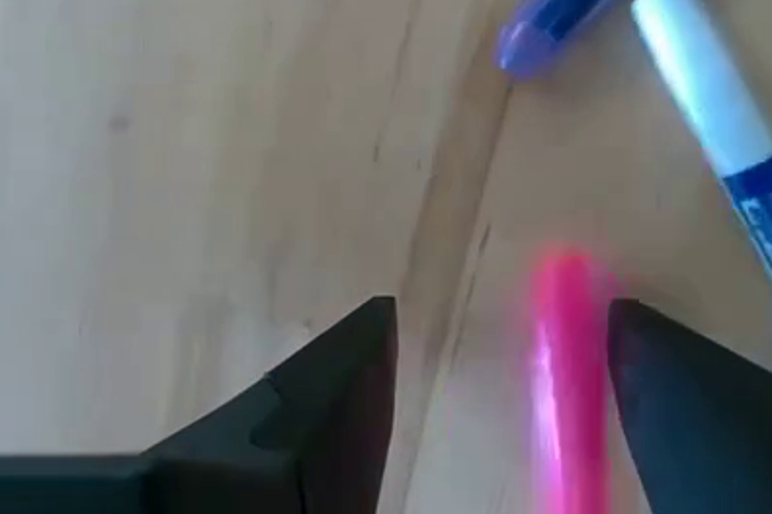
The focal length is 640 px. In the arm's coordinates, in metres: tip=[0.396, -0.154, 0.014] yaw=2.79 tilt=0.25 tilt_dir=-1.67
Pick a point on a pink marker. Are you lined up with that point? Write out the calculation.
Pink marker: at (569, 403)
Where the gripper would land: (514, 328)
Error right in the image: about 0.010 m
Error up in the image: about -0.013 m
Image right, in the arm's axes = (cos(yaw), sin(yaw)) = (cos(2.79), sin(2.79)) = (-0.939, 0.344)
Image up, in the arm's axes = (-sin(yaw), cos(yaw)) = (-0.344, -0.939)
Move = error right * image right + error up * image up = 0.010 * (-0.939, 0.344) + (-0.013) * (-0.344, -0.939) = (-0.005, 0.016) m
Goal = tip + move = (0.396, -0.154) + (-0.005, 0.016) = (0.391, -0.138) m
Distance to move = sqrt((-0.005)^2 + 0.016^2) = 0.017 m
Lined up (within 0.02 m)? 0.017 < 0.02, so yes
